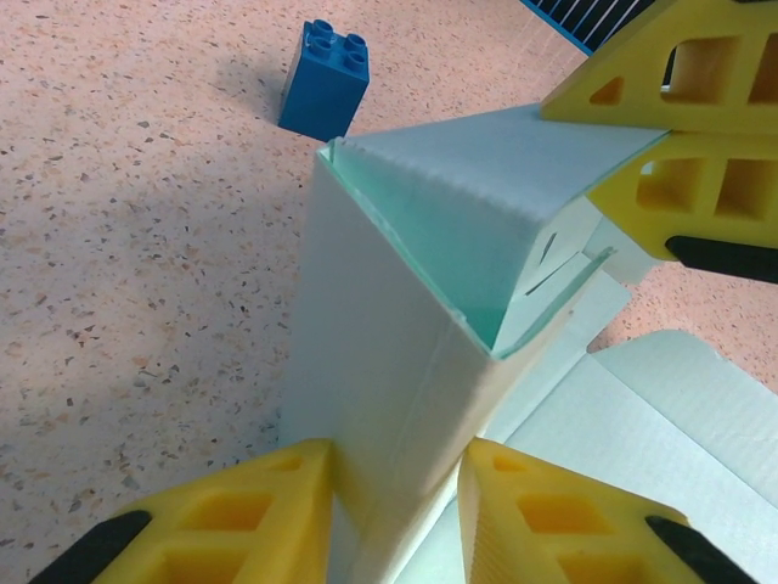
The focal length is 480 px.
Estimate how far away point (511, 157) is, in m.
0.074
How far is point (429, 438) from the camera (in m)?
0.074
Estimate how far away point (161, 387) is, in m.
0.137
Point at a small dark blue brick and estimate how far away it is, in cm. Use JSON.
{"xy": [322, 82], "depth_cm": 20.9}
